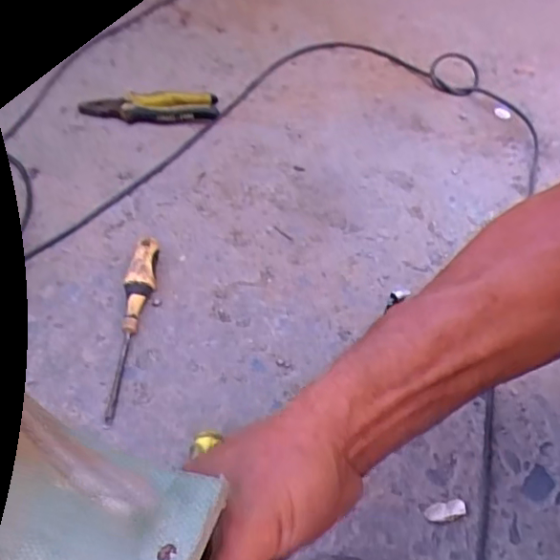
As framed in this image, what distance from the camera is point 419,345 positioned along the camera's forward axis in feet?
0.98

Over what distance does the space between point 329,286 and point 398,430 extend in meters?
0.35

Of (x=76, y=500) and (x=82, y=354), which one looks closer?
(x=76, y=500)

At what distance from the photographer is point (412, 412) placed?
29.5cm

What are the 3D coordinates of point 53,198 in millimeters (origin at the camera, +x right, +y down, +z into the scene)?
(-286, -103, 709)

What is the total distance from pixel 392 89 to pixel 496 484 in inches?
24.51

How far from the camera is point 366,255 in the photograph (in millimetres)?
679

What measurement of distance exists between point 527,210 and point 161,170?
53.4 centimetres

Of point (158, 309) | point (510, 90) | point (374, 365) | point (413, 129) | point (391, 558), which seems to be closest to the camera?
point (374, 365)

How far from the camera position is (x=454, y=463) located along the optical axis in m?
0.52

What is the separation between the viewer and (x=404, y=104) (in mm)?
871

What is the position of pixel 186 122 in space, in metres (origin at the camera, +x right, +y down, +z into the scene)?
(-0.135, -0.228, 0.816)

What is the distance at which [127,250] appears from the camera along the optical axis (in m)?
0.66

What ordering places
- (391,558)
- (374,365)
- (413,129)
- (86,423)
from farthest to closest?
(413,129) > (86,423) > (391,558) > (374,365)

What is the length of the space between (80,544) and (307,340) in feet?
1.26

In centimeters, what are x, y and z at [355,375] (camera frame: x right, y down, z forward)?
(3.9, 4.9, 29.1)

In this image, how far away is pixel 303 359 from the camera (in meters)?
0.59

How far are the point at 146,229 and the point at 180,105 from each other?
0.755 ft

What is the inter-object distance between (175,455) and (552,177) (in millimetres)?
653

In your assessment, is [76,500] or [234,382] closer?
[76,500]

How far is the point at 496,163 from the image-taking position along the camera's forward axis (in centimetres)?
82.0

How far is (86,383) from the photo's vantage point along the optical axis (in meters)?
0.56

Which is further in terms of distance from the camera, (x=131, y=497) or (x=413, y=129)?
(x=413, y=129)
